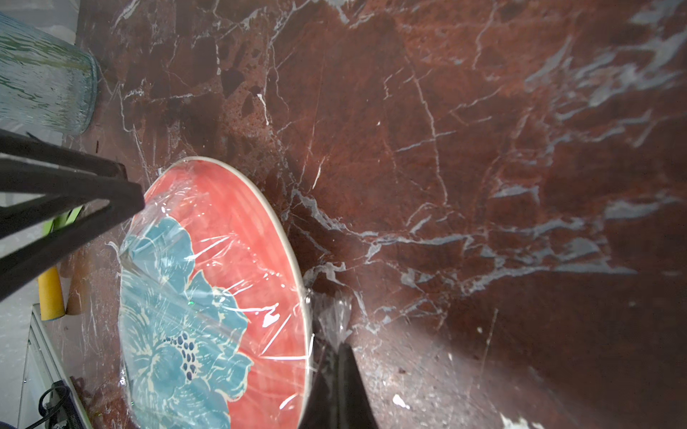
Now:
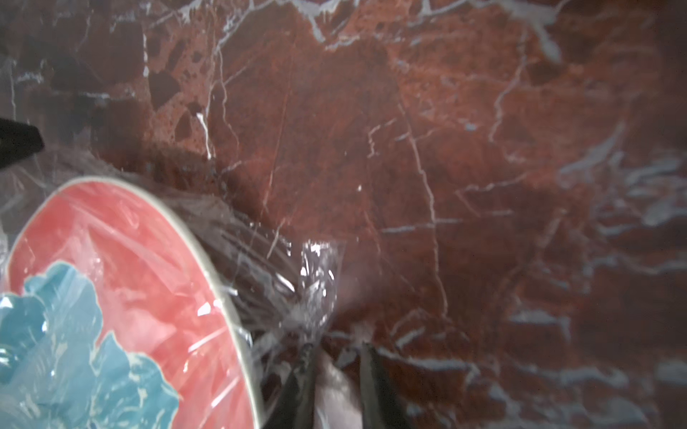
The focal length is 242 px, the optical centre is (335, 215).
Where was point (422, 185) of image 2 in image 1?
[424, 111]
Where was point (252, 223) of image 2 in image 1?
[301, 165]
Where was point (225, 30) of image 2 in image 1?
[276, 29]
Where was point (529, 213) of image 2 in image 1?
[504, 115]
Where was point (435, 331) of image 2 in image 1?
[439, 216]
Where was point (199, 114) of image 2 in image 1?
[258, 94]
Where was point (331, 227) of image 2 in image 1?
[359, 156]
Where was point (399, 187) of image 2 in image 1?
[408, 116]
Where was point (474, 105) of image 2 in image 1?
[460, 45]
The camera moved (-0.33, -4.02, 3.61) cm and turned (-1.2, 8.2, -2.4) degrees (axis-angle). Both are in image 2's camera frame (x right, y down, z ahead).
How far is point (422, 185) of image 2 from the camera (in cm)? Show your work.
In image 1: (424, 111)
Lens distortion: small
Without the rotation = (424, 111) rotated by (1.2, -8.2, 2.4) degrees = (391, 112)
Shift in y = 112 - 185 = -73 px
Pixels from centre = 112 - 215 = -103 px
Depth = (focal length * move down - pixels from centre * move ahead) / shift = (242 * (-4.02) - (-103) * 3.61) / (-73) = (-972.84 - (-371.83)) / (-73) = -601.01 / (-73) = 8.2 cm
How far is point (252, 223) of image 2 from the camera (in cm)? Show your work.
In image 1: (301, 165)
Lens distortion: small
Without the rotation = (301, 165) rotated by (1.2, -8.2, 2.4) degrees = (267, 156)
Shift in y = 156 - 223 = -67 px
Pixels from centre = 156 - 215 = -59 px
Depth = (focal length * move down - pixels from centre * move ahead) / shift = (242 * (-4.02) - (-59) * 3.61) / (-67) = (-972.84 - (-212.99)) / (-67) = -759.85 / (-67) = 11.3 cm
